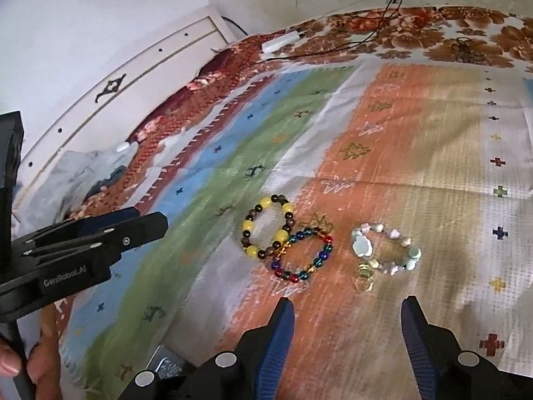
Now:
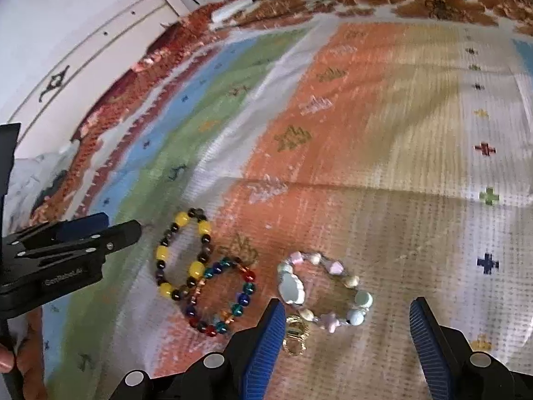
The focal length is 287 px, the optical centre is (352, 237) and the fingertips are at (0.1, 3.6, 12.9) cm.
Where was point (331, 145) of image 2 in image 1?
[385, 157]
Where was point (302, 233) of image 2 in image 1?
[368, 213]
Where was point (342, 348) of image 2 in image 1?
[400, 285]
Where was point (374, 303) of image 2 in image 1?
[422, 256]
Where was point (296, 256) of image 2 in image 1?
[365, 226]
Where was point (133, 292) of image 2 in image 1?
[217, 254]
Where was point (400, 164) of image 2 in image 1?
[437, 170]
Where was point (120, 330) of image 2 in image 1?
[200, 284]
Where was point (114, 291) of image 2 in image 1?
[196, 255]
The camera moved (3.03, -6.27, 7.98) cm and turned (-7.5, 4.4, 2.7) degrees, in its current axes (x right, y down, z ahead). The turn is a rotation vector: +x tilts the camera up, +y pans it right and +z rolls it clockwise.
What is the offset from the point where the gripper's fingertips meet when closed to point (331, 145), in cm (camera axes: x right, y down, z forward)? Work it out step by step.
Same point in image 1: (385, 157)
Lens distortion: small
Without the rotation = (385, 157) rotated by (7.5, -4.4, -2.7) degrees = (359, 114)
Shift in y = 114 - 145 = -31 px
Pixels from centre = 114 - 237 = -123 px
Depth = (focal length * move down - pixels from centre * move ahead) / shift = (287 * (-6.27) - (-123) * 7.98) / (-31) = (-1799.49 - (-981.54)) / (-31) = -817.95 / (-31) = 26.4 cm
Right of the camera ≈ -2.0 cm
Down from the camera ≈ -8.8 cm
From the fingertips = (right, down, depth) - fingertips = (-2.0, -8.8, 26.4) - (0.1, 3.6, 12.9) = (-2.1, -12.4, 13.5) cm
Between the fingers? no
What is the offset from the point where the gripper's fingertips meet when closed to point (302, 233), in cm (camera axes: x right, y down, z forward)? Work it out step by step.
Same point in image 1: (368, 213)
Lens distortion: small
Without the rotation = (368, 213) rotated by (7.5, -4.4, -2.7) degrees = (344, 174)
Shift in y = 174 - 233 = -59 px
Pixels from centre = 174 - 237 = -63 px
Depth = (focal length * move down - pixels from centre * move ahead) / shift = (287 * (-6.27) - (-63) * 7.98) / (-59) = (-1799.49 - (-502.74)) / (-59) = -1296.75 / (-59) = 22.0 cm
Right of the camera = (x - centre x) * depth / focal length = (302 - 352) * 22.0 / 287 = -3.8 cm
Down from the camera = (y - centre y) * depth / focal length = (233 - 237) * 22.0 / 287 = -0.3 cm
From the fingertips = (right, down, depth) - fingertips = (-3.8, -0.3, 22.0) - (0.1, 3.6, 12.9) = (-3.9, -3.9, 9.1) cm
Between the fingers? no
